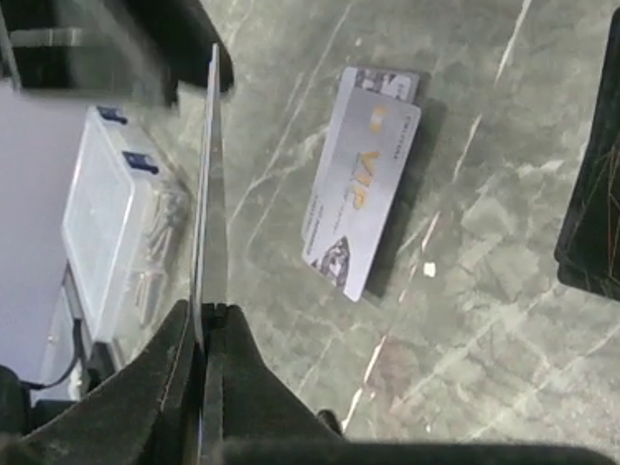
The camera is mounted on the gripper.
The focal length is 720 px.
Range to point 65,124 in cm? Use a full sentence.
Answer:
Point 65,124 is at a depth of 74.4 cm.
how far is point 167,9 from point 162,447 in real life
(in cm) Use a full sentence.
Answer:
As the crow flies, point 162,447 to point 167,9 is 19.1 cm.
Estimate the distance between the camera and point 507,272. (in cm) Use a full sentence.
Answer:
Point 507,272 has a depth from the camera of 25.4 cm.
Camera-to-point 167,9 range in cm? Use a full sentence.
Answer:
The photo places point 167,9 at a depth of 23.6 cm.
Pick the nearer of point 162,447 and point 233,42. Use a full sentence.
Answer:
Comparing point 162,447 with point 233,42, the nearer to the camera is point 162,447.
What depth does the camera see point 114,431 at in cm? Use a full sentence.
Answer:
From the viewpoint of this photo, point 114,431 is 7.9 cm away.
